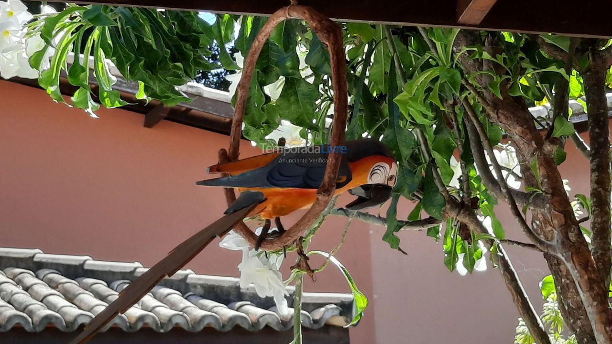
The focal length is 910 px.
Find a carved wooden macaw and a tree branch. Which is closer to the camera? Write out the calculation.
Carved wooden macaw: pixel (305, 177), depth: about 170.0 cm
Tree branch: pixel (503, 183), depth: about 208.5 cm
Compare the depths: 170.0 < 208.5
Closer to the camera: carved wooden macaw
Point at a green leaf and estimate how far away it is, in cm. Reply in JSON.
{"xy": [395, 128], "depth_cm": 204.7}
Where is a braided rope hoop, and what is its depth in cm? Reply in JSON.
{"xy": [338, 123], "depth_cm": 164.0}
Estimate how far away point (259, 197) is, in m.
1.71
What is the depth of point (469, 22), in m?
1.80
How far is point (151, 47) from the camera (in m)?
2.23
